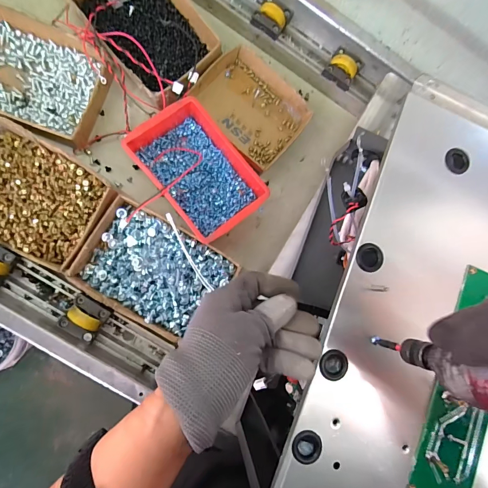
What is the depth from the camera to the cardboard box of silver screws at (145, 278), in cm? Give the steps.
Opposite edges: (109, 207), (231, 279)
Actual span parallel to the image plane ≈ 21.5 cm
Apparent span = √((231 − 109)² + (279 − 207)²) = 142 px
Focal length ≈ 320 px
Distance = focal length × actual span / apparent span = 320 × 21.5 / 142 = 48.5 cm
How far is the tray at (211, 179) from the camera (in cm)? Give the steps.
Opposite edges: (153, 116), (239, 222)
Actual span parallel to the image plane ≈ 21.4 cm
Apparent span = √((239 − 153)² + (222 − 116)²) = 136 px
Distance = focal length × actual span / apparent span = 320 × 21.4 / 136 = 50.4 cm
